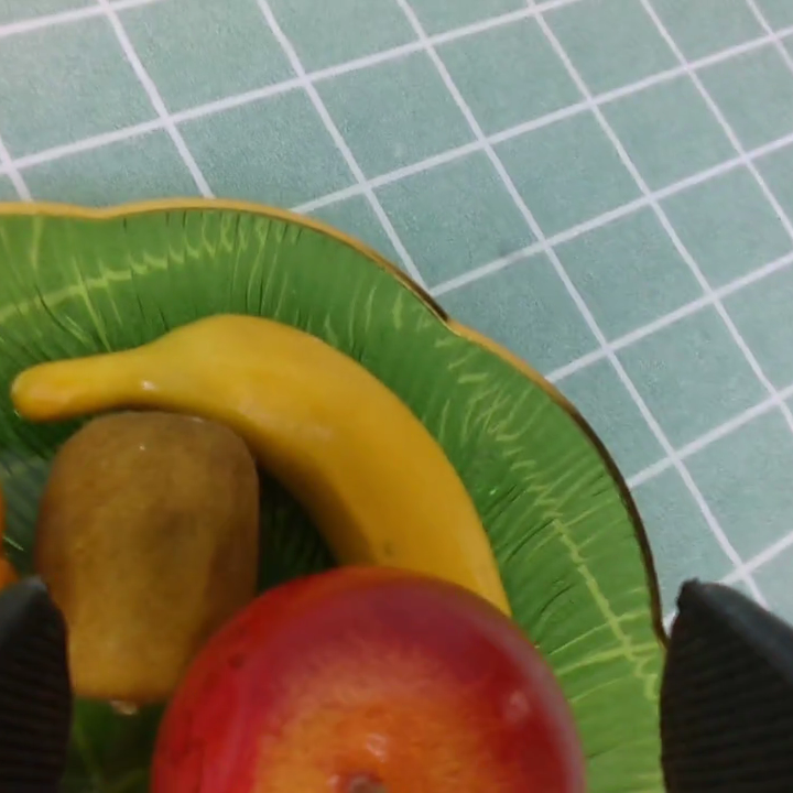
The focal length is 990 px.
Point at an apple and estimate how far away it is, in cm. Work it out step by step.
Position in the image: (367, 684)
Opposite edges: (185, 680), (554, 680)
Span in pixels = 554 - 185 = 369 px
Physical span ~ 6.6 cm
Distance from the camera = focal length * physical span / span in pixels = 990 * 6.6 / 369 = 17.7 cm
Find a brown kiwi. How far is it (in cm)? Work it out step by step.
Position in the image: (147, 541)
Opposite edges: (141, 707), (152, 411)
Span in pixels = sqrt((152 - 141)**2 + (707 - 411)**2) = 296 px
Physical span ~ 6.4 cm
Distance from the camera = focal length * physical span / span in pixels = 990 * 6.4 / 296 = 21.4 cm
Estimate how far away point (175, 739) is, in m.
0.170
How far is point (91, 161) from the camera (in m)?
0.282
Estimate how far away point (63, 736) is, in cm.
11.8
